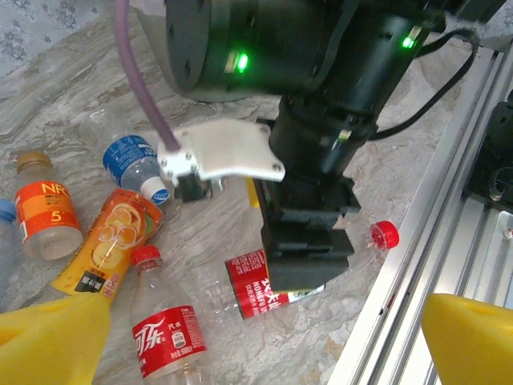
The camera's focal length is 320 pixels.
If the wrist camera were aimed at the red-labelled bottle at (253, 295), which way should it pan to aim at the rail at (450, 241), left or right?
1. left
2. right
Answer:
2
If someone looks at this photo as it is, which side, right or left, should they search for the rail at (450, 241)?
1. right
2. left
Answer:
1
